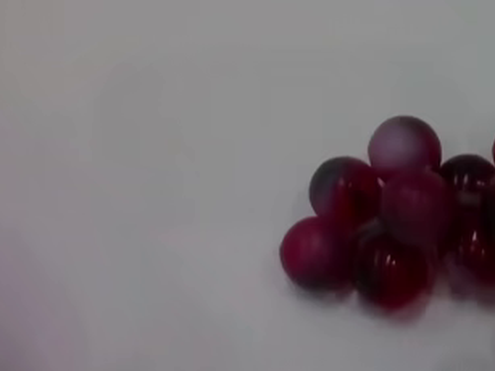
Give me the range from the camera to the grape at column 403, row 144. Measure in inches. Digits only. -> 9.6
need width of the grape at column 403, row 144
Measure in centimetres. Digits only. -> 1.8
